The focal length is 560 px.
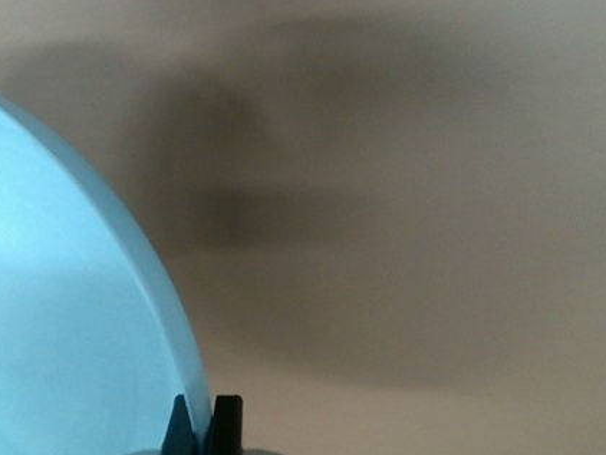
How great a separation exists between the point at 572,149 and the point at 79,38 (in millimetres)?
240

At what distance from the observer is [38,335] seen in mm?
192

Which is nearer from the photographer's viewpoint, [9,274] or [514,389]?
[9,274]

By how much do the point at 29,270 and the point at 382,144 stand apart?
166mm

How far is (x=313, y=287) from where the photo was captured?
313mm

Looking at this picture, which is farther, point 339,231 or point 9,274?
point 339,231

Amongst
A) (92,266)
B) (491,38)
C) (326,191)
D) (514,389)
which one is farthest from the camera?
(514,389)

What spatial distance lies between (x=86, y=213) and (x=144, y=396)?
0.212 feet

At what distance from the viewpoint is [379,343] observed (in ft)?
1.05

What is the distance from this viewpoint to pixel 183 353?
5.64 inches

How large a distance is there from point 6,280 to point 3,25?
6.39 inches

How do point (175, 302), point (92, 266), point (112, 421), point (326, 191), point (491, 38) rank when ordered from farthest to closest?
point (326, 191) > point (491, 38) > point (112, 421) > point (92, 266) > point (175, 302)

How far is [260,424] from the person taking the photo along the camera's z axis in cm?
36.7

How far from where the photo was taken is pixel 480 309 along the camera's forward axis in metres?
0.30

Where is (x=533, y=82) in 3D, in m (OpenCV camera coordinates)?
(0.097, -0.062, 0.245)

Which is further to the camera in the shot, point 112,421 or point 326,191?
point 326,191

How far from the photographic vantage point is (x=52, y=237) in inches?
6.73

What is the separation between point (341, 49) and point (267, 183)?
77 mm

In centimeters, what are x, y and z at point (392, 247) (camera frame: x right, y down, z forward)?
(4.5, 1.0, 29.3)

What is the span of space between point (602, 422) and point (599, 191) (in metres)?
0.14

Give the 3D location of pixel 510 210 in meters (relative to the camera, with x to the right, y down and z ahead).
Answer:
(0.097, -0.008, 0.272)

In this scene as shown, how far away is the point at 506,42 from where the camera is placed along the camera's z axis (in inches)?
9.43

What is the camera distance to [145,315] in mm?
165
